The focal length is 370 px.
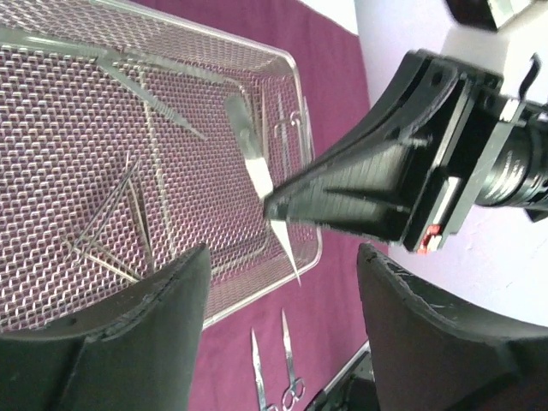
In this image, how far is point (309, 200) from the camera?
206 mm

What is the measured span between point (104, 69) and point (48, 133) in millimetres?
73

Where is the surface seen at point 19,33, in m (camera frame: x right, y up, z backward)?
(-0.176, 0.119, -0.259)

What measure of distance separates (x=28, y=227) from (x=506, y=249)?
2.580 ft

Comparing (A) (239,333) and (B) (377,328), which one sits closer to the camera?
(B) (377,328)

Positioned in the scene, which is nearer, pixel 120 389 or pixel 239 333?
pixel 120 389

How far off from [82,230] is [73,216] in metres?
0.014

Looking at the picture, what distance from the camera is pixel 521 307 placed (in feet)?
2.350

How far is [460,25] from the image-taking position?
19.3 centimetres

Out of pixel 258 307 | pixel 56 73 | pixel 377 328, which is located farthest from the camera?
pixel 258 307

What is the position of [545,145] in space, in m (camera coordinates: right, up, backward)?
(0.147, 0.032, -0.193)

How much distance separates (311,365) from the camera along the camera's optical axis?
0.542m

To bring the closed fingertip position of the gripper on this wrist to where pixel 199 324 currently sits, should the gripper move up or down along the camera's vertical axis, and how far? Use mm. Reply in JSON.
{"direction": "down", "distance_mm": 24}

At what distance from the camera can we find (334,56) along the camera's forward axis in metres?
0.662

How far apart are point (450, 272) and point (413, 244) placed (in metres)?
0.673

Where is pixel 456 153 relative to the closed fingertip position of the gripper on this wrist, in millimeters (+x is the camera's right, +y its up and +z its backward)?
(92, 45, -39)

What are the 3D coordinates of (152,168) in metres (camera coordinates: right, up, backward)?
(-0.112, 0.035, -0.346)

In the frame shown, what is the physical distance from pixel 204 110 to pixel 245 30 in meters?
0.143

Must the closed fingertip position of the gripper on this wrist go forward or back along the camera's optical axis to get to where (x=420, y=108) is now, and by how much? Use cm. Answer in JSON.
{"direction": "forward", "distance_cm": 2.8}

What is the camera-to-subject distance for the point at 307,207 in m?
0.208

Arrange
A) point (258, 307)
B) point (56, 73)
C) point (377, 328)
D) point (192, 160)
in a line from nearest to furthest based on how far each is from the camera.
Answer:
point (377, 328) → point (56, 73) → point (192, 160) → point (258, 307)

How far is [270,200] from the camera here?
0.206 m

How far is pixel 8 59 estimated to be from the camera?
258mm

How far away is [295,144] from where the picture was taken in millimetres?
449

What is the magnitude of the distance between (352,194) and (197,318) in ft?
0.373

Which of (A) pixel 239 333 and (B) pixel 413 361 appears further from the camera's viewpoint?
(A) pixel 239 333

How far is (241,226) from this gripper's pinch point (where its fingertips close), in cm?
29.0
